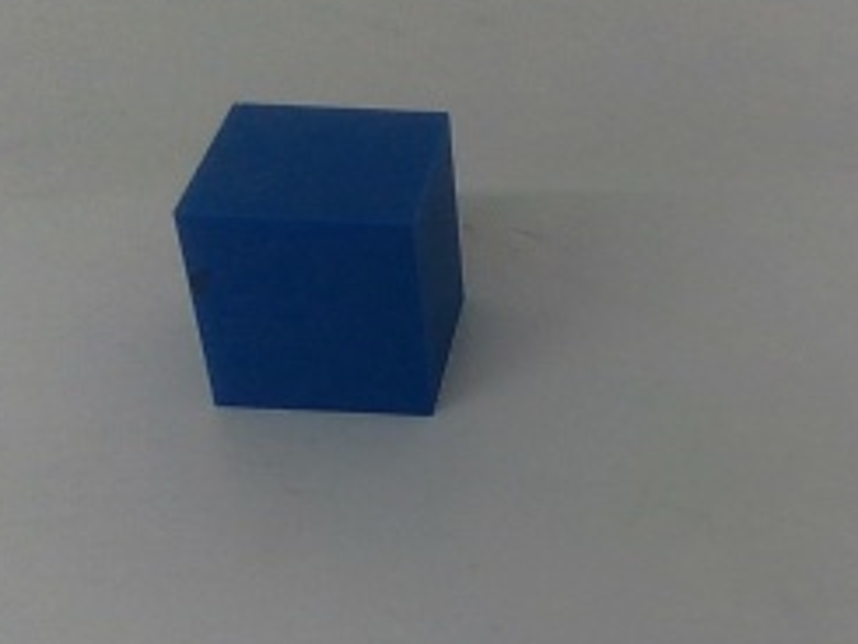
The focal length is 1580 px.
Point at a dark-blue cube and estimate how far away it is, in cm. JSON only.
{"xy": [320, 197], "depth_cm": 33.9}
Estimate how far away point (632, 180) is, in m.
0.454
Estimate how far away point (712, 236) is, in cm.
42.9
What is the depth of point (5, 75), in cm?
50.6
